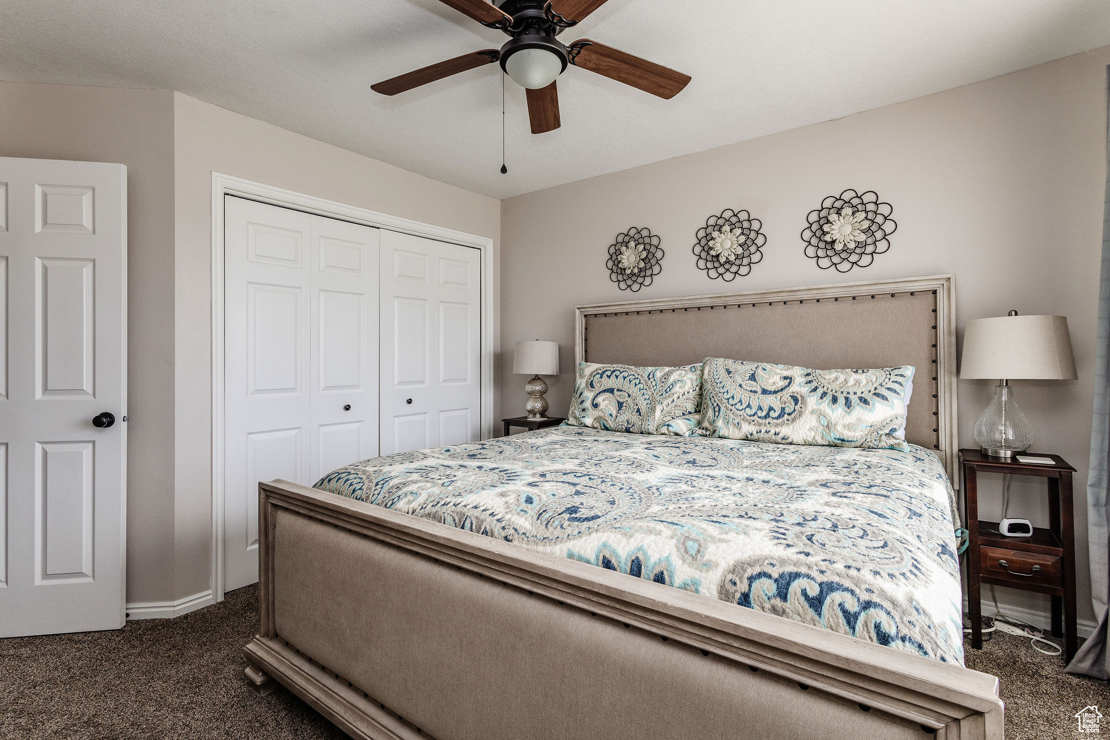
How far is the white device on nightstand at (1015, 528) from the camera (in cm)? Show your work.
Edge pixels: (998, 527), (1032, 527)
True size ≈ 13.9 cm
Size in the image = 1032 − 998 = 34 px
Focal length ≈ 540 px
Depth = focal length × true size / size in the image = 540 × 13.9 / 34 = 220.8 cm
